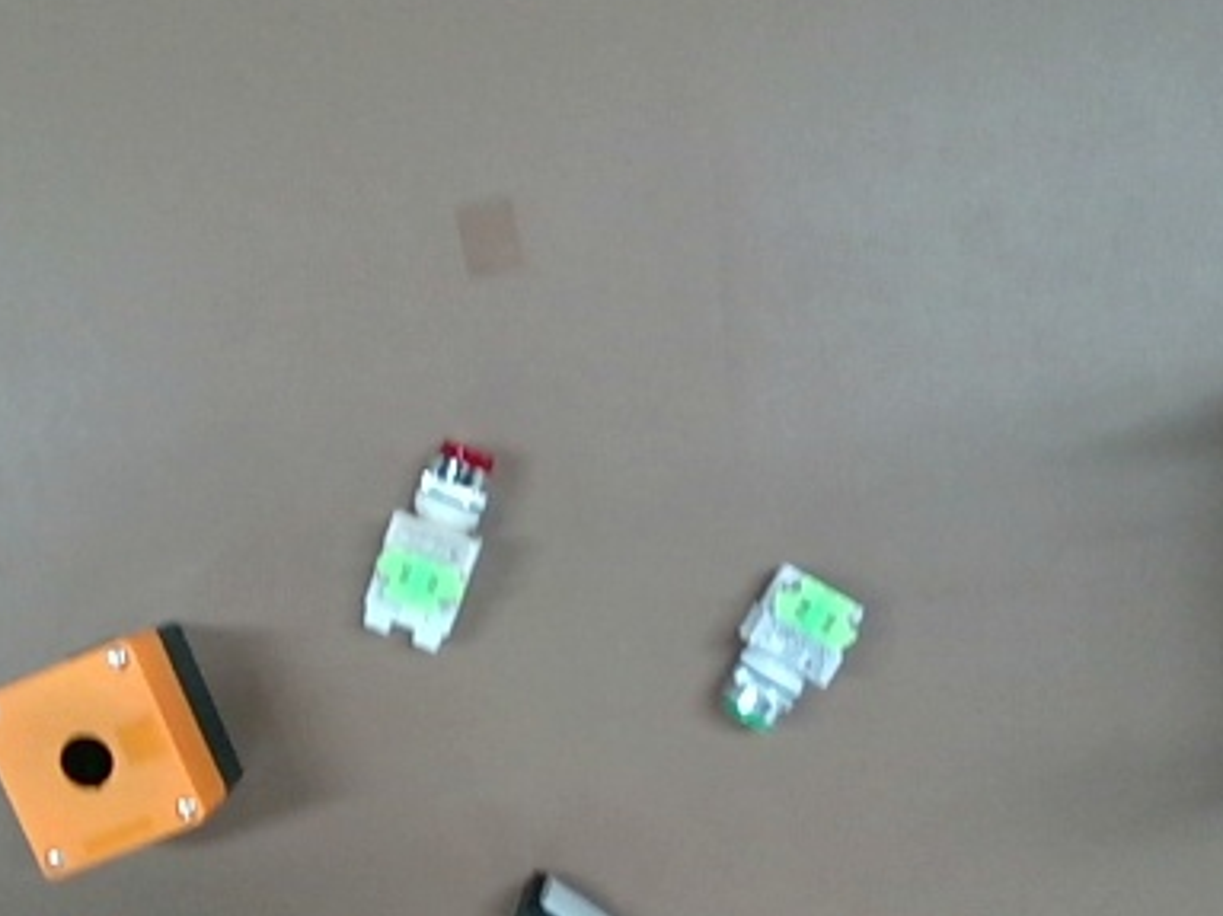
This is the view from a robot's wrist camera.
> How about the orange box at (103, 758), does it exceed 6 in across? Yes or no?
No
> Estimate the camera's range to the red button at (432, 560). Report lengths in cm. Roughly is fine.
50
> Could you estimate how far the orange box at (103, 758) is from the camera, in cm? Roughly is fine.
49
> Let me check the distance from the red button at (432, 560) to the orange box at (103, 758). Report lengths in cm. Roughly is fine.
15
